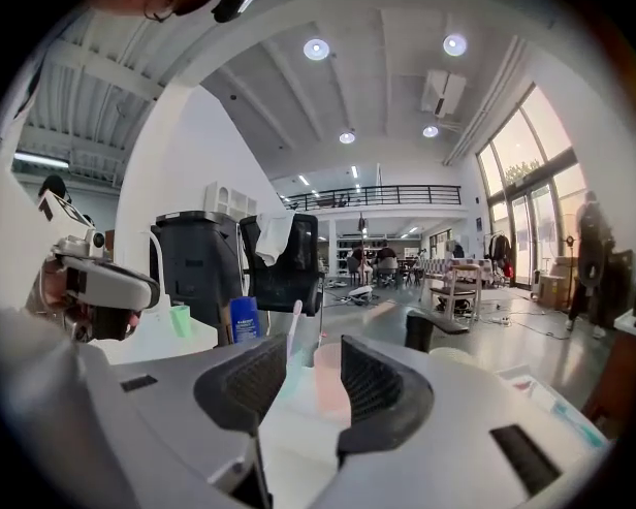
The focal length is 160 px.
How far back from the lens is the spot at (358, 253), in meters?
about 3.98 m

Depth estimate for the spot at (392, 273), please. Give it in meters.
about 3.61 m

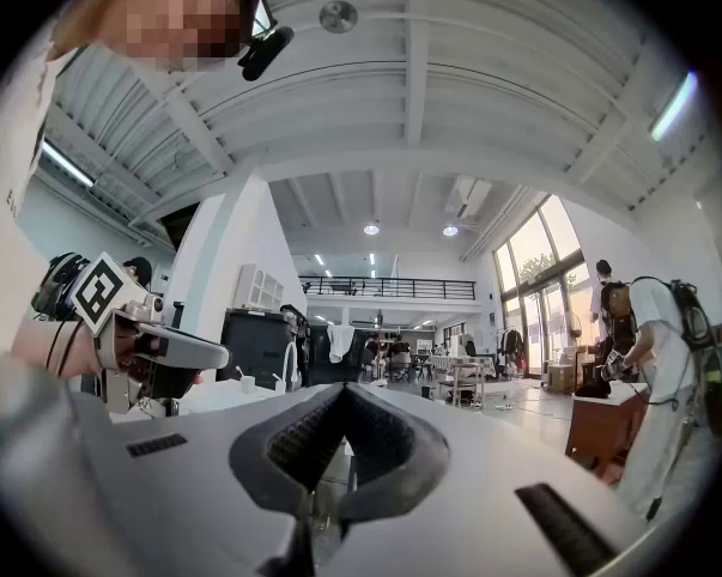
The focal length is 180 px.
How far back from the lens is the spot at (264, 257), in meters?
about 2.98 m

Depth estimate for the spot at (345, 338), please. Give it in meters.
about 1.37 m

